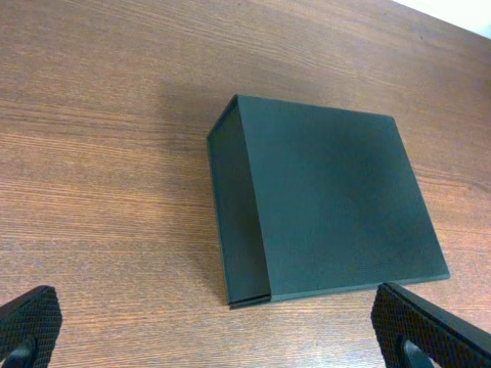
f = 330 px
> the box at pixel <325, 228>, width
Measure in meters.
0.214
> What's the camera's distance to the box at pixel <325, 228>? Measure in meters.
0.282
